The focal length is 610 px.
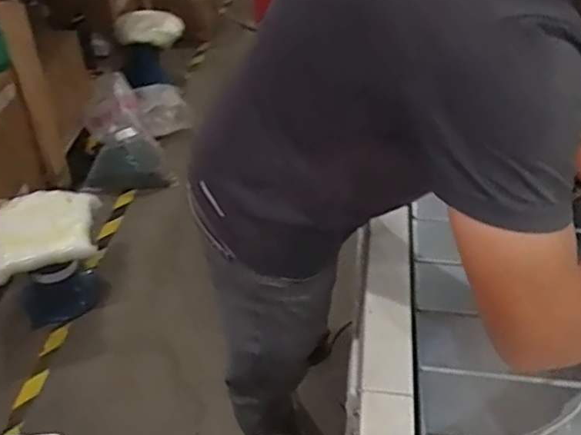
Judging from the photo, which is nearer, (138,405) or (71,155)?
(138,405)

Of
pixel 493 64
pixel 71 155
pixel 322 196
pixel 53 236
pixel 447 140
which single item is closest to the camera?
pixel 493 64

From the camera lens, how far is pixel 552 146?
515mm

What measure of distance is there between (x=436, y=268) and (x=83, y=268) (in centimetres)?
126.4

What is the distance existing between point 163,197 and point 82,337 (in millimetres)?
677

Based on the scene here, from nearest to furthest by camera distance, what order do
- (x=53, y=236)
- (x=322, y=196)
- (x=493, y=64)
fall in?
(x=493, y=64), (x=322, y=196), (x=53, y=236)

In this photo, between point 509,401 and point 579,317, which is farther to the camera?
point 509,401

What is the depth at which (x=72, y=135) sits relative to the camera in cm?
249.5

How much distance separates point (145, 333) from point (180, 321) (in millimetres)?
118

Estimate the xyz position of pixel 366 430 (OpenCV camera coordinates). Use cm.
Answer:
(9.0, 25.2, 71.8)

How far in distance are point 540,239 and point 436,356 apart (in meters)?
0.340

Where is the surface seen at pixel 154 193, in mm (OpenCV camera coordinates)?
(-529, -94, 2359)

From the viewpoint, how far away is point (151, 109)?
8.690ft

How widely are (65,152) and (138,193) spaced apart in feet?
1.453

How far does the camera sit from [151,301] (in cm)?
201.0

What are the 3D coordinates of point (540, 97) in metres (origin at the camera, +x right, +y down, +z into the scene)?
(0.204, -0.098, 0.501)

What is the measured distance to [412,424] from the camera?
2.379ft

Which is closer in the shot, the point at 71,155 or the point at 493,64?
the point at 493,64

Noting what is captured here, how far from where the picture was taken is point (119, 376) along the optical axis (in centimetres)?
178.3

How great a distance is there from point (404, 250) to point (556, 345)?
40.1 cm

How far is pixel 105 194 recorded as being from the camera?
2.377 m

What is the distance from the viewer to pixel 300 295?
2.917 ft

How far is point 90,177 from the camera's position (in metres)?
2.361
